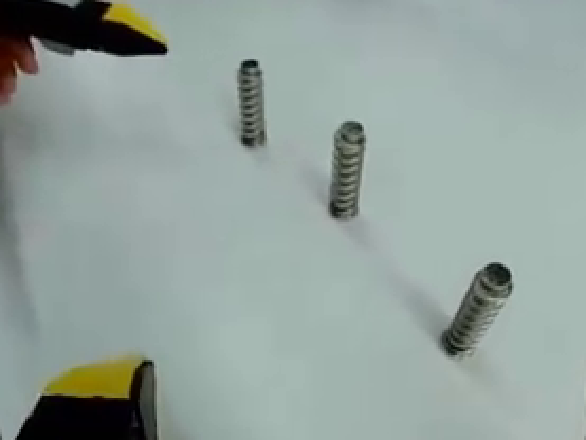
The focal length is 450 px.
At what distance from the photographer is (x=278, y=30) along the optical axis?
1.402 ft

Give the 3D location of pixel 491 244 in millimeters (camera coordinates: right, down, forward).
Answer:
(111, 15, 236)

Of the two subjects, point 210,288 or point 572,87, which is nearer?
point 210,288

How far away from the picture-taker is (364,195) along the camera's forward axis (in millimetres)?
265

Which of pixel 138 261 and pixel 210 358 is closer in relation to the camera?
pixel 210 358

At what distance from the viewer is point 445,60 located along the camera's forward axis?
0.391 metres

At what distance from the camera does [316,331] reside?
0.203 meters

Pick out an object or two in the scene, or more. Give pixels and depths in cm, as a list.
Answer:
- leaning spring (477,305): 16.4 cm

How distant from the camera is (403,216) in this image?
0.253 m

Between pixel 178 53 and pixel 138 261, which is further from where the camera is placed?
pixel 178 53

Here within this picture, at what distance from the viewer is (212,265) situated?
23.0 centimetres

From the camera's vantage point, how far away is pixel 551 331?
0.639ft

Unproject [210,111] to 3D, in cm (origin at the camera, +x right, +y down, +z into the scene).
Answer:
(-6.3, -8.0, 32.7)

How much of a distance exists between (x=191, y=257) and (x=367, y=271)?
0.092 m

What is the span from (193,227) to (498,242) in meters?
0.172

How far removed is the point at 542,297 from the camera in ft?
0.687

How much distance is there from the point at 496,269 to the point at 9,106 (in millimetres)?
400

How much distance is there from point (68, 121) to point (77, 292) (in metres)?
0.168
